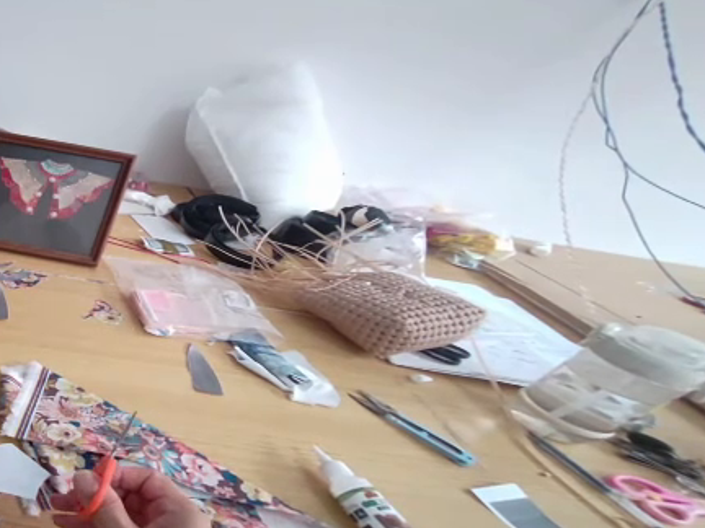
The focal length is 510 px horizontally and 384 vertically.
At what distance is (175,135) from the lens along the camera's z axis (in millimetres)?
1243

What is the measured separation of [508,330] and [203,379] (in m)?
0.583

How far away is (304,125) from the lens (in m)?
1.214

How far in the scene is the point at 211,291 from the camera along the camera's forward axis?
76.3 cm

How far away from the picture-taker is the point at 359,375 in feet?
2.410

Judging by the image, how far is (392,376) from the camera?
766 millimetres

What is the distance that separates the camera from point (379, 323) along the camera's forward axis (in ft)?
2.500

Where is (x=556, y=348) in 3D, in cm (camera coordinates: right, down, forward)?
(25.7, 16.8, 106.3)

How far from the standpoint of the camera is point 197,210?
40.12 inches

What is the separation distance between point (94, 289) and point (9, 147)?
30.7cm

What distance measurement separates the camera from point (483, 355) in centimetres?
89.3

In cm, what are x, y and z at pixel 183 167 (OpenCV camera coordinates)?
(-33.7, -31.3, 126.3)

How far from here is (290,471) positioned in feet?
1.647

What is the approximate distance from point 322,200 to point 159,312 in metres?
0.698

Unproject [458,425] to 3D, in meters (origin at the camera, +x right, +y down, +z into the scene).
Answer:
(0.101, 0.234, 0.721)
